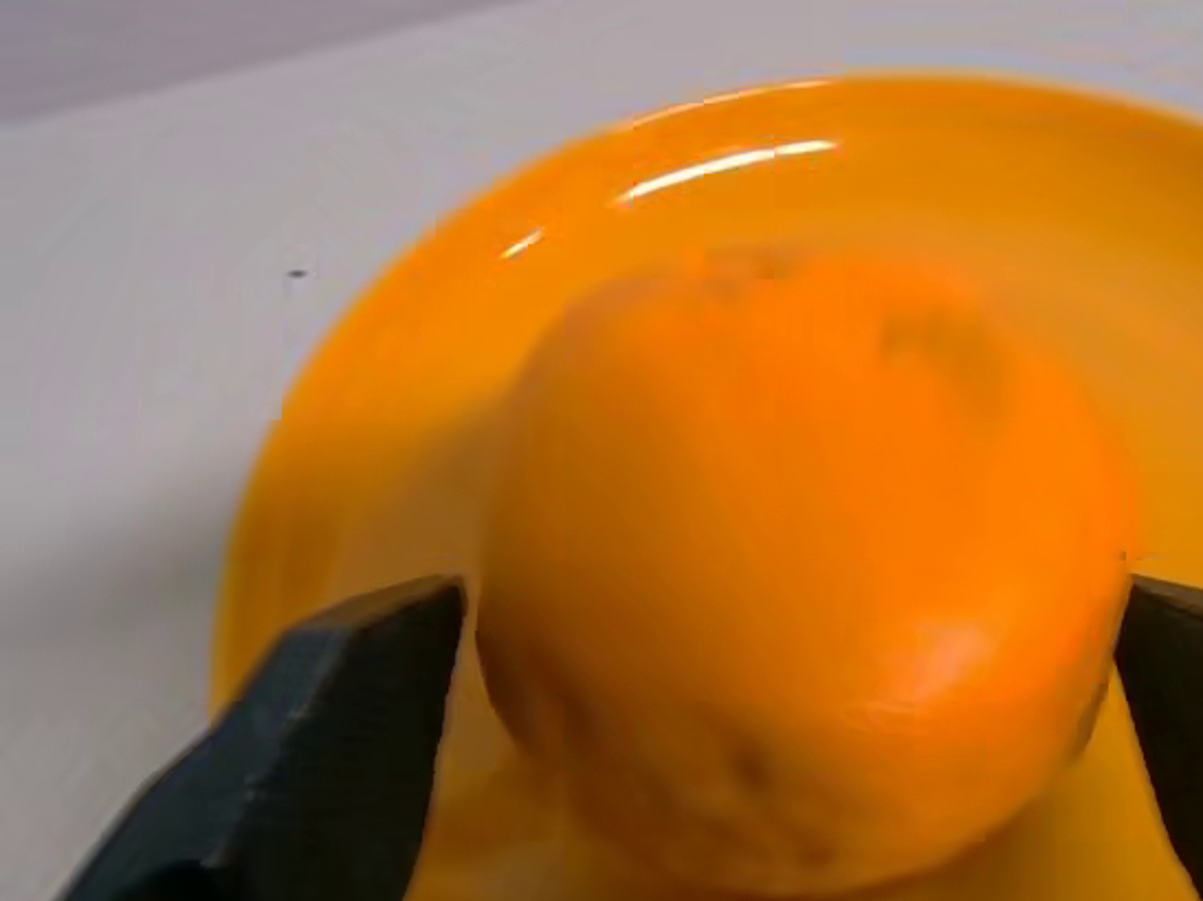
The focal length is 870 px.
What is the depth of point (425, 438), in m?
0.16
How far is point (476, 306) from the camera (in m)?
0.17
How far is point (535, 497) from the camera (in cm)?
8.2
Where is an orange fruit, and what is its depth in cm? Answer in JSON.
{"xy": [803, 570], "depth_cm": 7.2}
